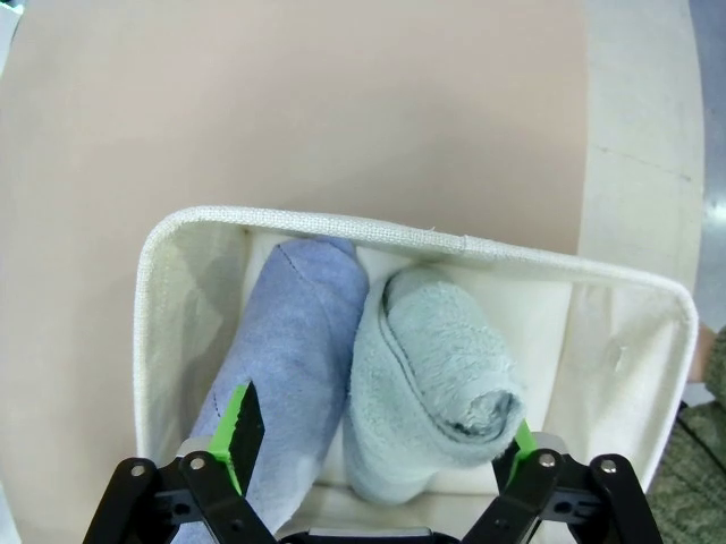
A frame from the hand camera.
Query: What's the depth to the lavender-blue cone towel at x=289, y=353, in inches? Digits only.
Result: 8.5
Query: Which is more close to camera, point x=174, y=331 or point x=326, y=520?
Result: point x=174, y=331
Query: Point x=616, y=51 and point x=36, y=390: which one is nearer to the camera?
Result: point x=36, y=390
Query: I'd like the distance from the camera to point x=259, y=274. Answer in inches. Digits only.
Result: 11.6
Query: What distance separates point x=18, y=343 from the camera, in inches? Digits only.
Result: 12.1
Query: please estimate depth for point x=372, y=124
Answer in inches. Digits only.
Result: 11.5
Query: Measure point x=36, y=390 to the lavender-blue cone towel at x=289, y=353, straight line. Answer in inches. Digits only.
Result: 12.5
